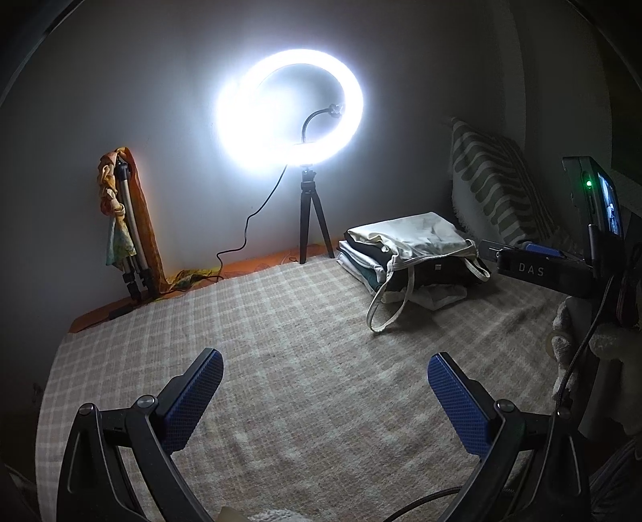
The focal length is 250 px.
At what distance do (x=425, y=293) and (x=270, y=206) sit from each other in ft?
1.274

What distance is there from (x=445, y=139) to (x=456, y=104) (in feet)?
0.548

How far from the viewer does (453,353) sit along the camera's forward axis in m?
0.313

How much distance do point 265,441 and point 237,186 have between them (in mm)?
487

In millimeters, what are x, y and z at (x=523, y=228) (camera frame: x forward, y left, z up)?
(593, -637, 159)

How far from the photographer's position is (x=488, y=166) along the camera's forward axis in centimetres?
62.8

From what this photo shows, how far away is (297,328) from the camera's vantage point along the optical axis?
0.379 metres

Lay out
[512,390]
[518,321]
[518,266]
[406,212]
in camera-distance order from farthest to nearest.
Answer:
[406,212] → [518,321] → [512,390] → [518,266]

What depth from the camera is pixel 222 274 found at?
53.1cm

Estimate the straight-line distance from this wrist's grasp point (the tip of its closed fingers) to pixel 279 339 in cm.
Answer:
24.3

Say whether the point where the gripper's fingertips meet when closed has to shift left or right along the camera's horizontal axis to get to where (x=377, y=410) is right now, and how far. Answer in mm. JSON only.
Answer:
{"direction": "right", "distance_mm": 61}

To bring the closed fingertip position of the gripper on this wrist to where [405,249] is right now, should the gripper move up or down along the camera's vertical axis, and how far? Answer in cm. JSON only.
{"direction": "up", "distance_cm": 8.2}

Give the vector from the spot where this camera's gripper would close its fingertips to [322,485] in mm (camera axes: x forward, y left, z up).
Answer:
(47, 2, -166)

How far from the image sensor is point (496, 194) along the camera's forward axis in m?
0.626

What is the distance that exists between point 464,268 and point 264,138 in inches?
19.07

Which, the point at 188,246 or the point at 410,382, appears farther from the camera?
the point at 188,246

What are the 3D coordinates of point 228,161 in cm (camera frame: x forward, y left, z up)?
(46.1, 20.7, 25.0)

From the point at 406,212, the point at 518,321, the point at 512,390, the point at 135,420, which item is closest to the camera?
the point at 135,420

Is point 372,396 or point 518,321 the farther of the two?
point 518,321

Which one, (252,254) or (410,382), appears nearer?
(410,382)

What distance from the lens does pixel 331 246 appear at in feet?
1.878

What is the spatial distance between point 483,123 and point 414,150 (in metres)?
0.489

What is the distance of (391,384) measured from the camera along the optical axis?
11.00 inches

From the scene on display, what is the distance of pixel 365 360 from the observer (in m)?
0.318

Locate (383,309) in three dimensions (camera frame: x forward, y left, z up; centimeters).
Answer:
(40.9, -10.0, -5.4)

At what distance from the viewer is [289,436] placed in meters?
0.226

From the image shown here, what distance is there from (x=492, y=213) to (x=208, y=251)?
2.800 feet
